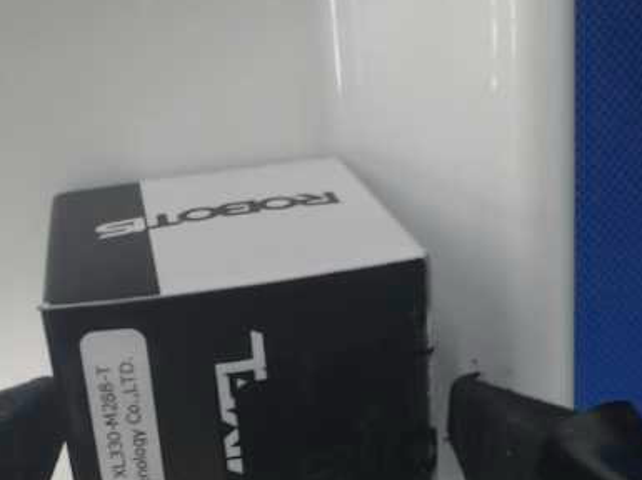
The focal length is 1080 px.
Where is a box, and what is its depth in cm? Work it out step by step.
Pixel: (245, 424)
Edges: (69, 442), (429, 390)
Apparent span = sqrt((429 - 69)^2 + (442 - 390)^2) = 364 px
Actual span: about 4.5 cm
Distance = focal length * actual span / apparent span = 1080 * 4.5 / 364 = 13.4 cm
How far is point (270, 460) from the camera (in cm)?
13.7
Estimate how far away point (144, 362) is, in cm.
13.0
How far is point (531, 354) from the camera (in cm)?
15.7
